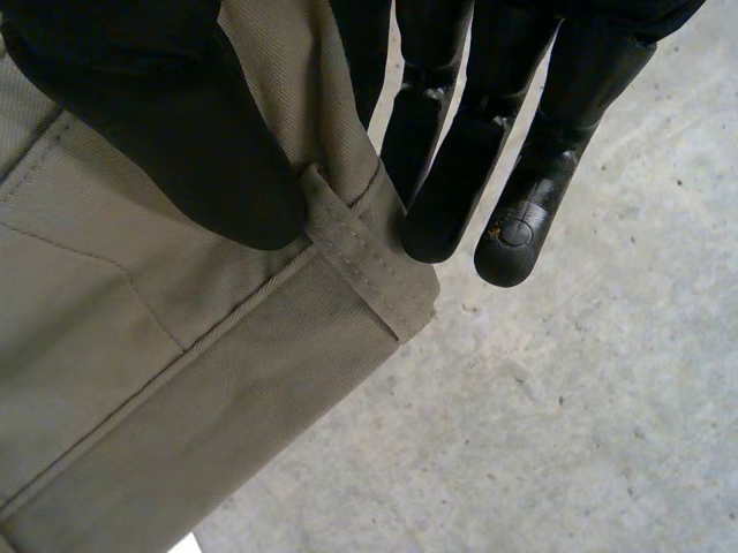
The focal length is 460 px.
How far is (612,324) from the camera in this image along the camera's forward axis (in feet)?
2.230

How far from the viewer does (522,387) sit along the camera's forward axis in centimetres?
68.4

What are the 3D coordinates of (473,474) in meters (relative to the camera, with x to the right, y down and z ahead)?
(0.160, 0.298, 0.669)

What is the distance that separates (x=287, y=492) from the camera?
2.340 feet

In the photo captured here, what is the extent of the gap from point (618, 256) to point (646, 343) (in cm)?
13.7

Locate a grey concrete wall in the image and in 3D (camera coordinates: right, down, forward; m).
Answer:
[575, 403], at (0.310, 0.193, 0.664)

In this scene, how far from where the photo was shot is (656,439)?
633mm

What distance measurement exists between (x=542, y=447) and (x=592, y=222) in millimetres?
356

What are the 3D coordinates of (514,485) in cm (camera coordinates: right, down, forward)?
(21.7, 30.9, 65.4)

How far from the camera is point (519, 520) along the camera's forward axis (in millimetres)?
643

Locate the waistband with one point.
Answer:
(251,386)

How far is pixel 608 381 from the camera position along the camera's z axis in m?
0.663

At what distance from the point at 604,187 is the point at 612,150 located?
0.067 m

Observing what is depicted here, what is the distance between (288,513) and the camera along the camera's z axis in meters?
0.705

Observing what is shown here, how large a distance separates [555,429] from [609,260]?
0.271m

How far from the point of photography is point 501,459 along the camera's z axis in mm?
666
